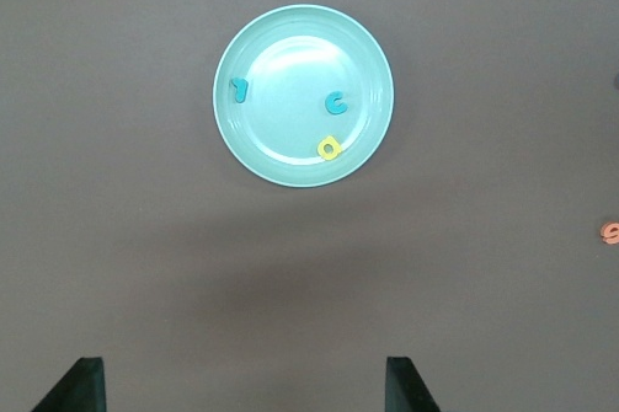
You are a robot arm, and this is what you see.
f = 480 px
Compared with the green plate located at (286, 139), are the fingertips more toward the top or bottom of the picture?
Bottom.
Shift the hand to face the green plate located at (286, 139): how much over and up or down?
2.0 centimeters right and 8.3 centimeters up.
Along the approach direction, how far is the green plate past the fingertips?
Approx. 39.3 centimeters.
